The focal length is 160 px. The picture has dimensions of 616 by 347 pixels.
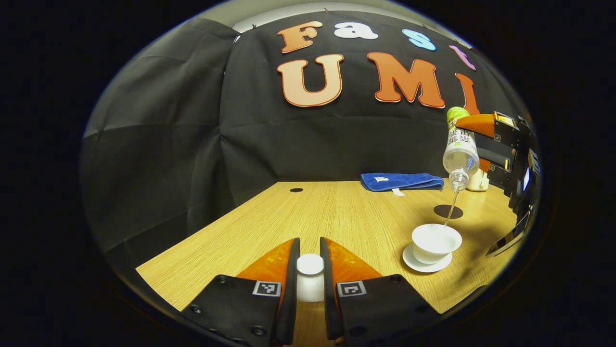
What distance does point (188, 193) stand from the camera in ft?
1.49

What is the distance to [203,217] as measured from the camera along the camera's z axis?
1.690 feet

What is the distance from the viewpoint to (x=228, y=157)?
0.67 metres

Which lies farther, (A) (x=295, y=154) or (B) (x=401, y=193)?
(A) (x=295, y=154)

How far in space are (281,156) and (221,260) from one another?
0.57m

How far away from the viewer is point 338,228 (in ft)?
1.04

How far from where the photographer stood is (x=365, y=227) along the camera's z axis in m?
0.31

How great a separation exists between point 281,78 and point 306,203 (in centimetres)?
62.8

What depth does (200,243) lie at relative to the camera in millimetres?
231

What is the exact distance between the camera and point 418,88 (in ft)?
1.46

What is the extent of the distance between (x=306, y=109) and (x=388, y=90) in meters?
0.38

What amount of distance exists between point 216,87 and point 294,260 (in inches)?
32.07

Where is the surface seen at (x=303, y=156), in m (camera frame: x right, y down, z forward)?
(-0.021, -0.099, 0.696)

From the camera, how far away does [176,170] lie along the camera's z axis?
402mm

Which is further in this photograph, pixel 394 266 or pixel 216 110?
pixel 216 110

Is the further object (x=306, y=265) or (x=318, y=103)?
(x=318, y=103)

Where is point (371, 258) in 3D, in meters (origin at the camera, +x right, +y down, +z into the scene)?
(0.104, 0.153, 0.205)

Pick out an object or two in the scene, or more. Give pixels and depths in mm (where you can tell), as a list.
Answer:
- dark round coaster (445, 209)
- wooden table (337, 217): 376 mm
- white teacup lid (310, 277): 85 mm
- folded blue cloth (402, 181): 547 mm
- clear water bottle (459, 152)
